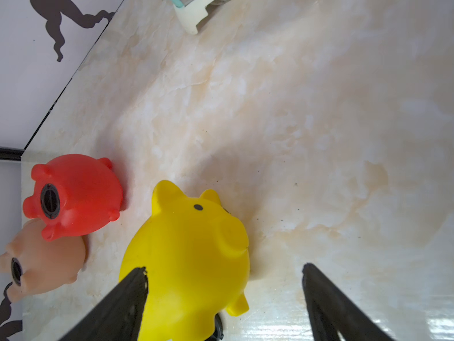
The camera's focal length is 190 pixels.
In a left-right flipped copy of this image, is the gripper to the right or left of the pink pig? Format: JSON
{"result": "left"}
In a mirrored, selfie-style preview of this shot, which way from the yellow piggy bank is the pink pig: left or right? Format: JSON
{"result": "right"}
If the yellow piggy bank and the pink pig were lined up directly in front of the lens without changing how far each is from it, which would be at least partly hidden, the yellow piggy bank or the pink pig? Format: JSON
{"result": "the pink pig"}
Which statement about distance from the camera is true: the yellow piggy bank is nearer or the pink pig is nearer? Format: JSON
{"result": "the yellow piggy bank is nearer"}
